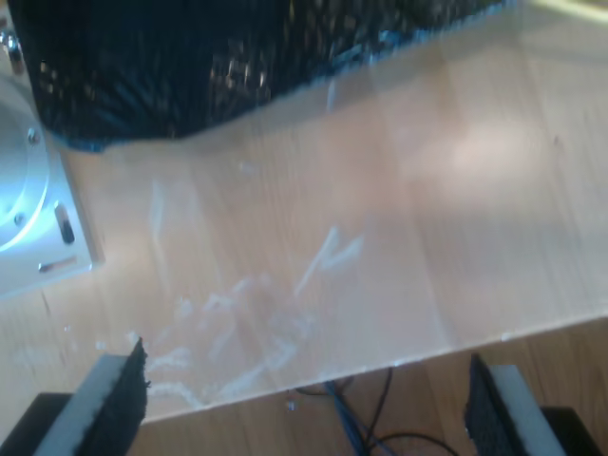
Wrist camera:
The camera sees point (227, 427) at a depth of 121.7 cm.
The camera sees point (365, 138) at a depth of 35.6 cm.
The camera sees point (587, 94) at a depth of 32.7 cm.
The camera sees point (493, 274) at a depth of 34.7 cm.
